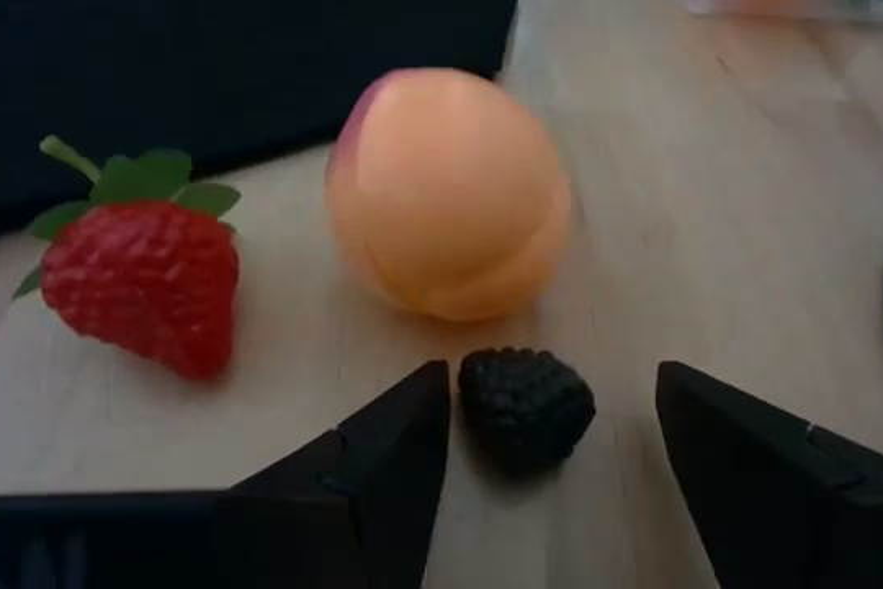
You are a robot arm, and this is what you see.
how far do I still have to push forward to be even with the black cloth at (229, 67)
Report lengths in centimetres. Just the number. 8.2
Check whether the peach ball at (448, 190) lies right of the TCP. No.
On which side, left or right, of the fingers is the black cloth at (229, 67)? left
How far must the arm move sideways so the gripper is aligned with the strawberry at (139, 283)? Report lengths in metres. left by 0.076
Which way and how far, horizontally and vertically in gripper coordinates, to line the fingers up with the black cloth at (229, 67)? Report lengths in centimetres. left by 9.8, then up by 6.7
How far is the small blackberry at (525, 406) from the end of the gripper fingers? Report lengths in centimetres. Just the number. 1.7
